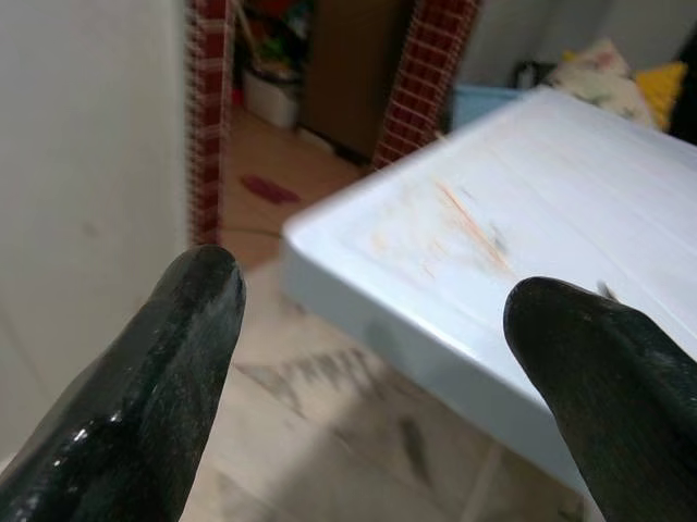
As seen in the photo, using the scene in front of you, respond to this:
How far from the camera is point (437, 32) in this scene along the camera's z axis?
4.174 ft

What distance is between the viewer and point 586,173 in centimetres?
52.8

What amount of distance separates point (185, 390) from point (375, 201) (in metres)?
0.29

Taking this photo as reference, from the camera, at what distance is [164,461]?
63 millimetres

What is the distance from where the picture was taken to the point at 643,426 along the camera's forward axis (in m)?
0.06

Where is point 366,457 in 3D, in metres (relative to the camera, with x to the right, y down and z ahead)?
(0.032, 0.416, 0.932)

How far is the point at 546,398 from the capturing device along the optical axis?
92mm

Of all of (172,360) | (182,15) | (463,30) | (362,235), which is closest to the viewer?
(172,360)

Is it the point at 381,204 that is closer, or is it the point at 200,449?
the point at 200,449

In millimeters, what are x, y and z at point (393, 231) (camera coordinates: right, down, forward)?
(31, -22, 322)

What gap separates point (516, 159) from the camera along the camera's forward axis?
0.50 metres

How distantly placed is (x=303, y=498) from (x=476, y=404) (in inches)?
28.35

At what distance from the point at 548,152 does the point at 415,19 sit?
936 millimetres

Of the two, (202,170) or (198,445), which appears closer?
(198,445)

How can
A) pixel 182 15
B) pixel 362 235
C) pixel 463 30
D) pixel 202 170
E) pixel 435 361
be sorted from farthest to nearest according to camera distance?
pixel 463 30
pixel 202 170
pixel 182 15
pixel 362 235
pixel 435 361

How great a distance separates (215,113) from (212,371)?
672 mm

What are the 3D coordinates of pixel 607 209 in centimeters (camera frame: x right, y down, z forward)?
(26.3, -5.3, 45.3)

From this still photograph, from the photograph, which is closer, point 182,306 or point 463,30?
point 182,306

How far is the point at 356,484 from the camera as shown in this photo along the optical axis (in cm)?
88.4

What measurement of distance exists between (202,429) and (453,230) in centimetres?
29.1

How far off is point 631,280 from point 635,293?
1.7cm

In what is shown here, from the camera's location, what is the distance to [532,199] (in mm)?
423

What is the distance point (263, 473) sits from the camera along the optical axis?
0.86 meters
